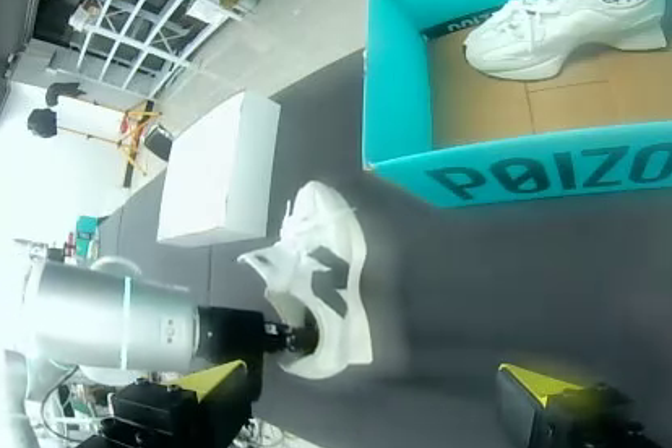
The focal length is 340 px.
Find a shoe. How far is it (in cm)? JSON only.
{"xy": [310, 270], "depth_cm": 44.2}
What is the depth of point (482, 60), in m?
0.37
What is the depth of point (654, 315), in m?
0.27
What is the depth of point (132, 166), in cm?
392.8
